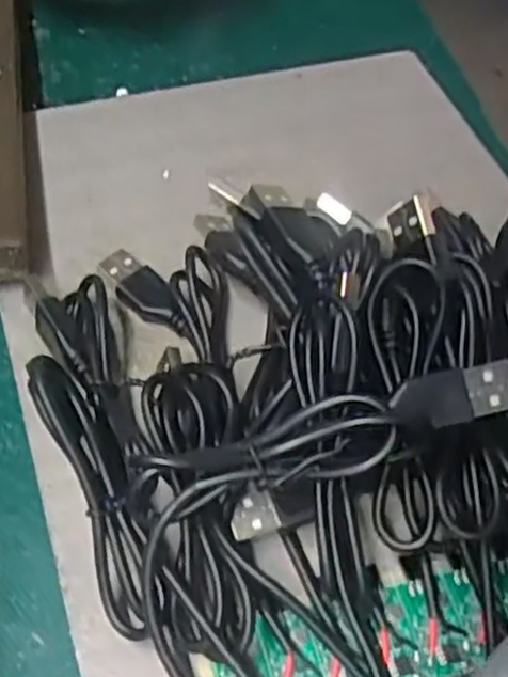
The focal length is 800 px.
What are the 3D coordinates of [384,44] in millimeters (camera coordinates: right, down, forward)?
(56, -127, 368)

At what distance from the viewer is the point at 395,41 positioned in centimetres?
36.6

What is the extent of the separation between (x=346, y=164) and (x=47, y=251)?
0.122 meters

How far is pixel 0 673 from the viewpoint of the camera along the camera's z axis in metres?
0.204

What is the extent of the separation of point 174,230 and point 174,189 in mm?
21

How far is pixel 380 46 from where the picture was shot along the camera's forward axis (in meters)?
0.370

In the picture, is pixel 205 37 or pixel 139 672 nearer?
pixel 139 672

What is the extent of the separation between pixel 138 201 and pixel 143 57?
0.095m

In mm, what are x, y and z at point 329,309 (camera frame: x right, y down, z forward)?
(19, -7, 216)

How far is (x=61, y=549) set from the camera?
220 mm

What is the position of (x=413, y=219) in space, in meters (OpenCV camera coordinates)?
(0.045, -0.033, 0.237)

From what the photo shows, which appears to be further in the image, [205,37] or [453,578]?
[205,37]

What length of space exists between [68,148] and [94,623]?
185mm

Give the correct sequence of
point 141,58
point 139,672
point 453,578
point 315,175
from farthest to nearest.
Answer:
point 141,58
point 315,175
point 453,578
point 139,672

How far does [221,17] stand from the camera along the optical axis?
0.378m

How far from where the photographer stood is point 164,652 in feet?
0.639

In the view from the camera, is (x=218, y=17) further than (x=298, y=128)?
Yes

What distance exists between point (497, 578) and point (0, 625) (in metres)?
0.139

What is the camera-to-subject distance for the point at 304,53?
0.384 meters

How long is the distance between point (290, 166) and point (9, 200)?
0.110 m

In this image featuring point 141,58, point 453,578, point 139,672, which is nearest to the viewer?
point 139,672

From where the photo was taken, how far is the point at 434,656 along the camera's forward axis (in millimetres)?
212

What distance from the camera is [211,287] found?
27.3 cm
